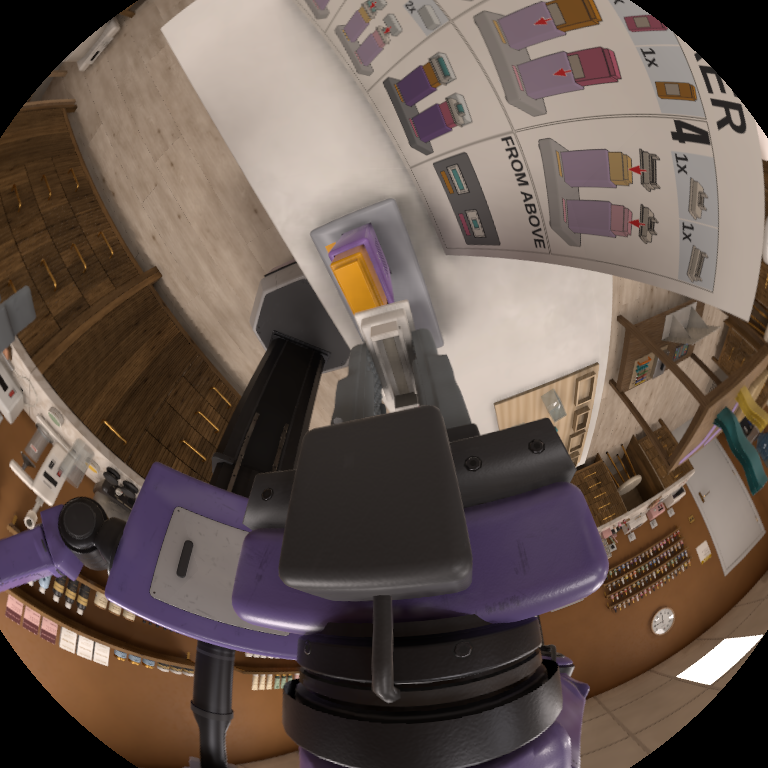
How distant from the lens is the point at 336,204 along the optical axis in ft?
0.83

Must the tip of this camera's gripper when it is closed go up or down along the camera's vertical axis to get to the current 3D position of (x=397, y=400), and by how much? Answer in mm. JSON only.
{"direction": "down", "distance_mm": 25}

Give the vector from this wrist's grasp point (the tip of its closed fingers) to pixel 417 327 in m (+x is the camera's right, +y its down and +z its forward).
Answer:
(0.033, -0.051, 0.163)

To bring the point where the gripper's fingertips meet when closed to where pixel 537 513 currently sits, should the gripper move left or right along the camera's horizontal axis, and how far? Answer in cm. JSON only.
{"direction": "right", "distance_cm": 2.7}

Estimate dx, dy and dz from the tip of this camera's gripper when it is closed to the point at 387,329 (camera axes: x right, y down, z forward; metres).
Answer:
(-0.005, -0.010, -0.028)

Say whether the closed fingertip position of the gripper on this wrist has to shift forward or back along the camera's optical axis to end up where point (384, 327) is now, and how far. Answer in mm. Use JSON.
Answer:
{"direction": "back", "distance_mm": 25}

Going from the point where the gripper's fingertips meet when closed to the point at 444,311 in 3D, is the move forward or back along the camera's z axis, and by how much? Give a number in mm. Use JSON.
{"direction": "forward", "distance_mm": 185}

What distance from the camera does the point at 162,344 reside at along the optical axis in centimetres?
96.7

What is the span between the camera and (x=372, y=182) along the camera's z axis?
23.9 centimetres

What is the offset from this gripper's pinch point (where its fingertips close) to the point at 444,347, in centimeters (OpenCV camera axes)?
(7.9, -3.6, 22.0)

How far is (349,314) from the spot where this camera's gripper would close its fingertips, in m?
0.17

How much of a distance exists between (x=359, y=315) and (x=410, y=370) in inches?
1.60

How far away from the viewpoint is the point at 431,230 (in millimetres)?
275

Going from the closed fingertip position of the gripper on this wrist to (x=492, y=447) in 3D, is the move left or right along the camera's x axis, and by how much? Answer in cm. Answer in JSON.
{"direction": "right", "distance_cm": 2.2}

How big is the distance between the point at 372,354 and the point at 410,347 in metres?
0.02

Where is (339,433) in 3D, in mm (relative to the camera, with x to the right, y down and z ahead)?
(-9, 10, 56)

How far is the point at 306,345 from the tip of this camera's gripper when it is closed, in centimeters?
94.5

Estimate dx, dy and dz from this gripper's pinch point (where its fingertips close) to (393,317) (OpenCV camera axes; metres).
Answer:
(-0.002, -0.018, -0.022)

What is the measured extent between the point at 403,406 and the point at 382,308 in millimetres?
56

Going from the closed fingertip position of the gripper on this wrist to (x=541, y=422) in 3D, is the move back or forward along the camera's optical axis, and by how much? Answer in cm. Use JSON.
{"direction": "back", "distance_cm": 8.9}
